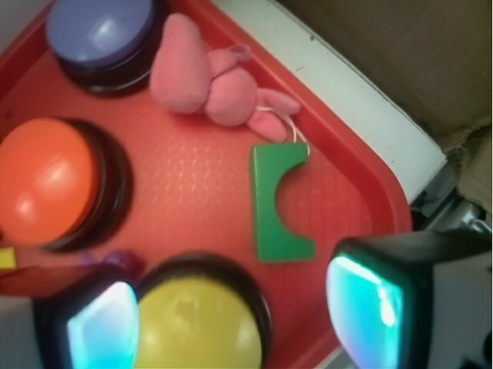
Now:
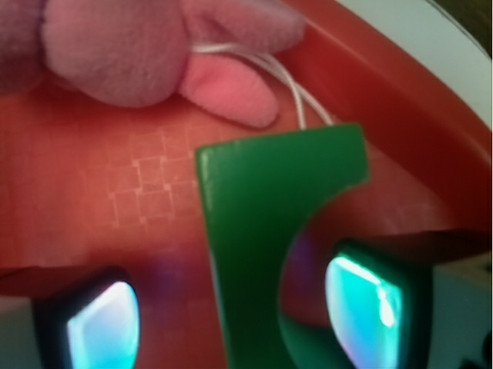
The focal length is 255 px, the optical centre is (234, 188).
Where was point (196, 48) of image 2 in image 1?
[257, 108]
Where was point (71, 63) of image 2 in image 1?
[216, 108]
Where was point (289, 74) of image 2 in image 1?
[292, 123]
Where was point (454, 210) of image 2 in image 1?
[363, 195]
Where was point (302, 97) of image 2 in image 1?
[297, 133]
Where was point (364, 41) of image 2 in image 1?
[324, 115]
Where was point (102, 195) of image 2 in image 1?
[202, 161]
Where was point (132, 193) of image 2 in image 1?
[216, 162]
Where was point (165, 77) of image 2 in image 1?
[244, 117]
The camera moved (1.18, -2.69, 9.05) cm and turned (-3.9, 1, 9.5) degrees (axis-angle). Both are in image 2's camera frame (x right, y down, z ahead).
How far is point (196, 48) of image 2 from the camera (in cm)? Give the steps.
In image 1: (257, 108)
Lens distortion: small
Corrected for the turn = (257, 108) rotated by (3.9, -1, -9.5) degrees = (238, 86)
Disparity in x = 238 − 196 = 42 px
Pixels from centre = 238 − 234 = 4 px
Depth = (focal length × move right − pixels from centre × move ahead) ÷ disparity = (255 × 1.18 − 4 × 9.05) ÷ 42 = (300.9 − 36.2) ÷ 42 = 264.7 ÷ 42 = 6.3 cm
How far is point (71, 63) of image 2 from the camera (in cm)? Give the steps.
In image 1: (216, 108)
Lens distortion: too large to triangulate
Depth ≈ 4.8 cm
